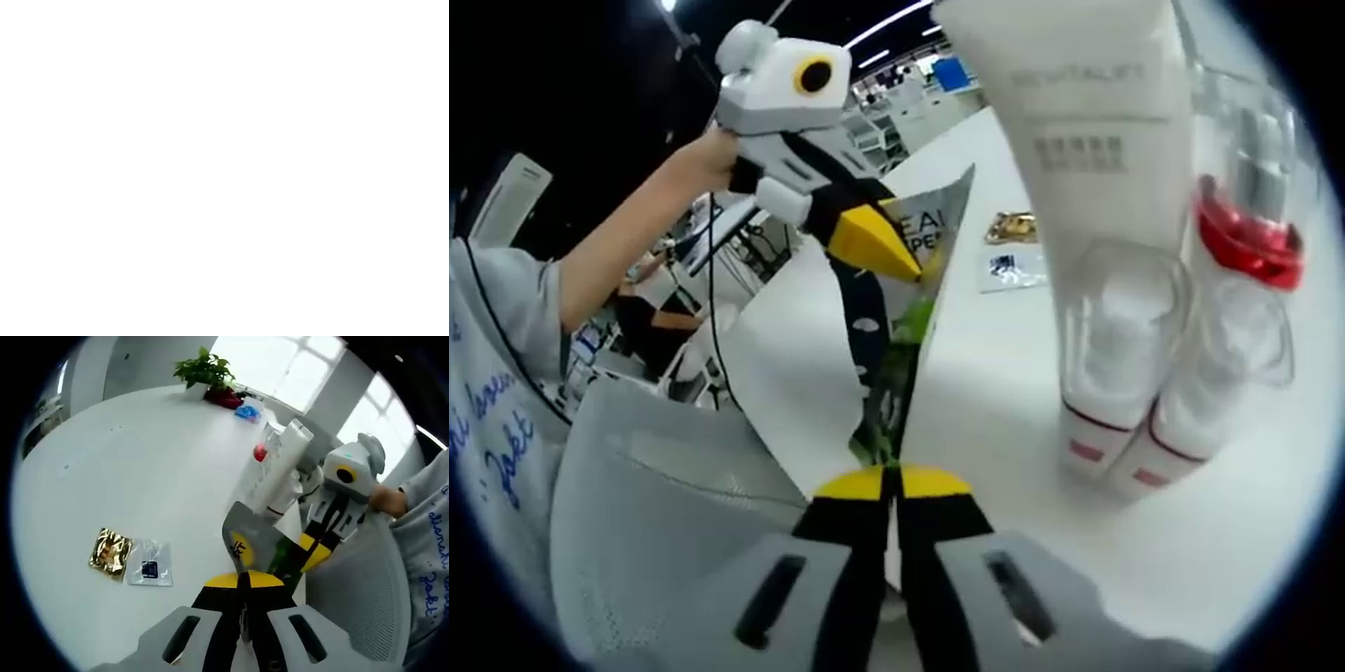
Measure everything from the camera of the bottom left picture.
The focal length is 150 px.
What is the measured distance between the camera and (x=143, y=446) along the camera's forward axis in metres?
0.29

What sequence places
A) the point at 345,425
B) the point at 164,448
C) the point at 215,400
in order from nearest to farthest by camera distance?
the point at 164,448, the point at 215,400, the point at 345,425

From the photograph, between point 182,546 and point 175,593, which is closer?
point 175,593

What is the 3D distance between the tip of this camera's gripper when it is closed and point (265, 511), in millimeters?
88

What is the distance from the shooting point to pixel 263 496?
0.491 feet

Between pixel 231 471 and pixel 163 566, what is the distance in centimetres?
26.2

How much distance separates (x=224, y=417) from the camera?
0.63 meters

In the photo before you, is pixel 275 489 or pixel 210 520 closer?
pixel 275 489

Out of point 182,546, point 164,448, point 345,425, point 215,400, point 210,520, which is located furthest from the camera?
point 345,425

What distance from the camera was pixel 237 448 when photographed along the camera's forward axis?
439mm

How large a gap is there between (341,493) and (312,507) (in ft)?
0.16

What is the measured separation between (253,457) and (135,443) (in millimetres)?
325

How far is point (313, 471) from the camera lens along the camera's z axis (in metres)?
1.27

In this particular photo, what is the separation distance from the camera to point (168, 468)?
0.28 m

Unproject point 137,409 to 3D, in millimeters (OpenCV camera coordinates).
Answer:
(-456, -449, 434)

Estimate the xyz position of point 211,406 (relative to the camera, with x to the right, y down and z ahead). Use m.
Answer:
(-0.156, -0.608, 0.716)

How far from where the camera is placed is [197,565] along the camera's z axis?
0.18 metres

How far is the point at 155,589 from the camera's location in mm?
144

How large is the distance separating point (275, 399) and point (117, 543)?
2.37 meters

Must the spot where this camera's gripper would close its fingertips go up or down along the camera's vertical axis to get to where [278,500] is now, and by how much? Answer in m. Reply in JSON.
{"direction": "up", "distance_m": 0.060}

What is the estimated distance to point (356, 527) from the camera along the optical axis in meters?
0.14

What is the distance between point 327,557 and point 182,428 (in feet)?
1.67

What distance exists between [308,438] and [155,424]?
492mm

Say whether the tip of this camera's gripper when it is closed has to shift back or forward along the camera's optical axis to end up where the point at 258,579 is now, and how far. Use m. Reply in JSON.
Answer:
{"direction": "back", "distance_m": 0.033}

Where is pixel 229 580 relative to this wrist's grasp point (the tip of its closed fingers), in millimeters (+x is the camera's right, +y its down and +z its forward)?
(-3, -2, -32)

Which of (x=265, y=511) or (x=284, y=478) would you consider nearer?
(x=284, y=478)

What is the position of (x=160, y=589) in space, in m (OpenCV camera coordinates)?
(-0.098, 0.100, 0.147)
